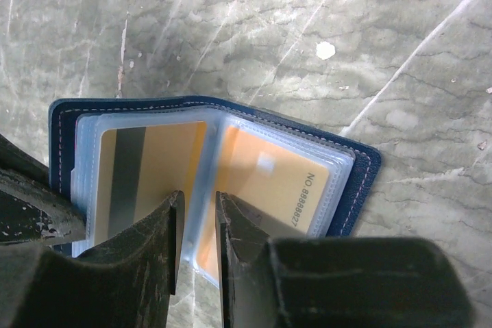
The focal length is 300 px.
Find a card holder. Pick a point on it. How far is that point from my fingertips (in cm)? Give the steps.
Where the fingertips would meet: pixel (199, 199), depth ≈ 14.9 cm
Card holder: pixel (200, 146), depth ≈ 14.8 cm
Forward = object depth - fingertip depth = 14.8 - 14.9 = -0.1 cm
Right of the fingertips ≈ 0.0 cm
Down from the fingertips ≈ -2.7 cm
Straight-line distance = √(forward² + right² + down²) = √((-0.1)² + 0.0² + (-2.7)²) = 2.7 cm
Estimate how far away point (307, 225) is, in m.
0.124
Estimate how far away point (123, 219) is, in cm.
13.1
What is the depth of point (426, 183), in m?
0.111
